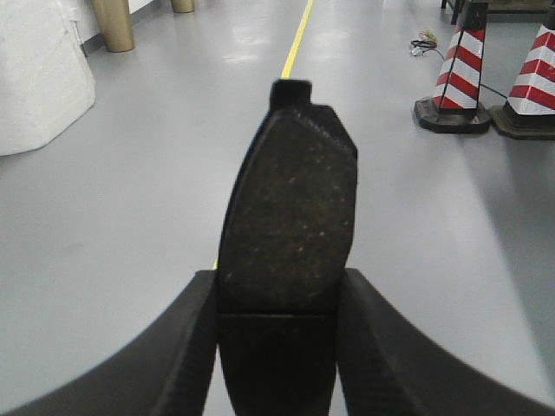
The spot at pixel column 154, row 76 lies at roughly 3188 millimetres from the camera.
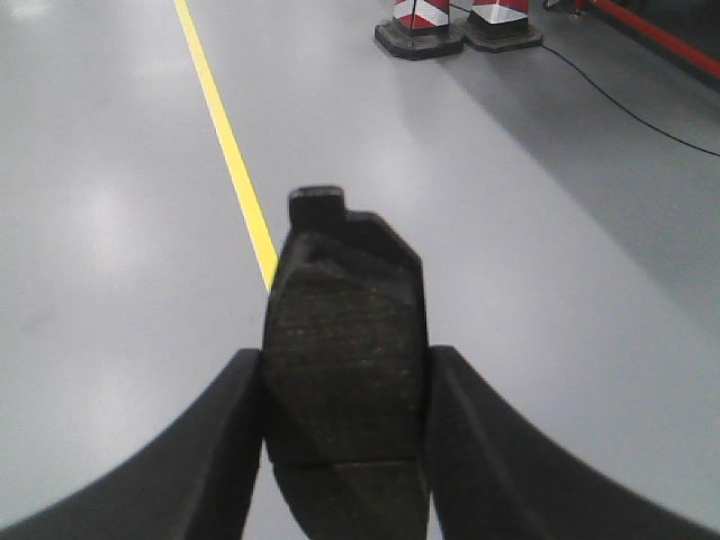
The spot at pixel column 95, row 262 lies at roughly 1574 millimetres from the camera.
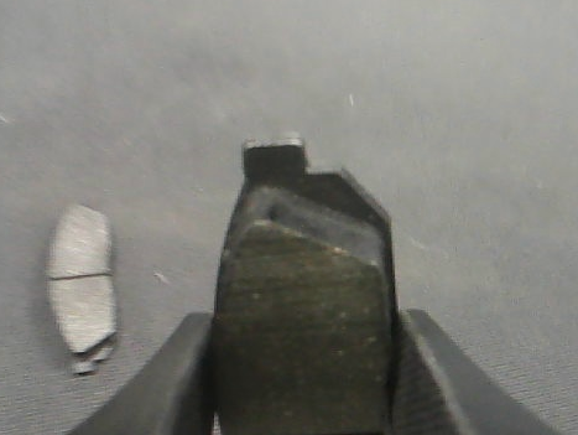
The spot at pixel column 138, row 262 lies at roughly 408 millimetres from the camera.
